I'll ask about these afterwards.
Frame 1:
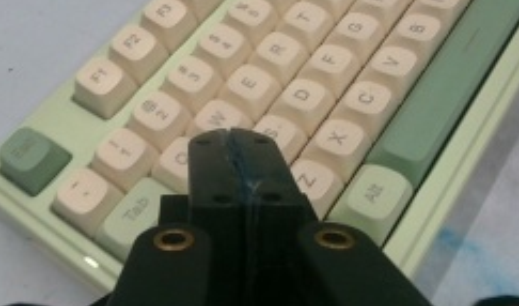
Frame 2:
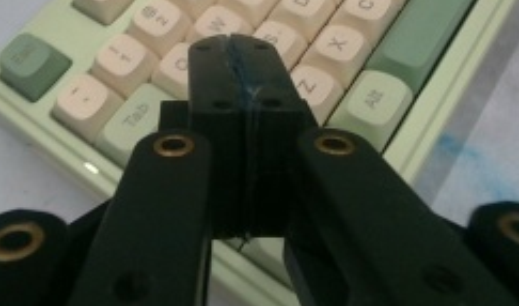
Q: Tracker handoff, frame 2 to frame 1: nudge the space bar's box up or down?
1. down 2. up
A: 1.
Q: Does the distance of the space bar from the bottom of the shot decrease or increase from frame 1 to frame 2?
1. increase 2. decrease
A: 1.
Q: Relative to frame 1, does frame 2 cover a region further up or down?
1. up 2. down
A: 2.
